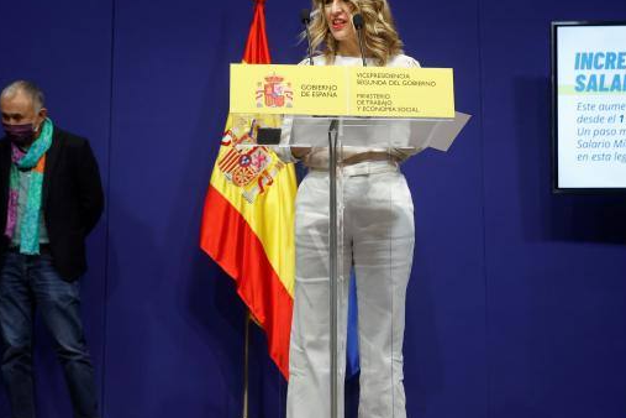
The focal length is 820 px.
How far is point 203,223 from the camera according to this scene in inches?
147

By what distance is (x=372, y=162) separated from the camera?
7.45 feet

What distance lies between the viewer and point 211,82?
13.3 ft

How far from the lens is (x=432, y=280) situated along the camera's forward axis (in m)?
4.03

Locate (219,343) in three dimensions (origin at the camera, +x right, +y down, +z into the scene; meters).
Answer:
(-0.45, 0.64, 3.94)

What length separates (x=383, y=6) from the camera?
2316 mm

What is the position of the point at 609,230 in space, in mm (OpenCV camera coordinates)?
(1475, 107, 4083)

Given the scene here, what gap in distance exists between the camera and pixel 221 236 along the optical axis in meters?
3.71

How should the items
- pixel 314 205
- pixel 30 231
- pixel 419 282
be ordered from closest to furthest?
1. pixel 314 205
2. pixel 30 231
3. pixel 419 282

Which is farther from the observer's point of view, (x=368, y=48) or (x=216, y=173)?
(x=216, y=173)

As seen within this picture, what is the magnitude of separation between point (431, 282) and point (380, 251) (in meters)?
1.81

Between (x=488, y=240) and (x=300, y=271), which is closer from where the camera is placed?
(x=300, y=271)

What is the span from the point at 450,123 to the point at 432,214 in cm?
212

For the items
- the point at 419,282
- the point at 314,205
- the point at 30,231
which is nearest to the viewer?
the point at 314,205

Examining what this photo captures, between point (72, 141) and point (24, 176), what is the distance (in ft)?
0.82

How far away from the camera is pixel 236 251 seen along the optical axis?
3704 millimetres

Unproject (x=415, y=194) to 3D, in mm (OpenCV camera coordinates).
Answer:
(508, -71, 4054)

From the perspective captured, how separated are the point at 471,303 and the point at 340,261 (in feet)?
6.71

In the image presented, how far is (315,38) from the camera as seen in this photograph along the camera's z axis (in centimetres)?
238

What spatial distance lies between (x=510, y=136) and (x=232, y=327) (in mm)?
1677

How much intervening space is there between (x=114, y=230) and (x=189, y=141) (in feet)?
1.86

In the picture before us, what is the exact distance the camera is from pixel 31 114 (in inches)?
135
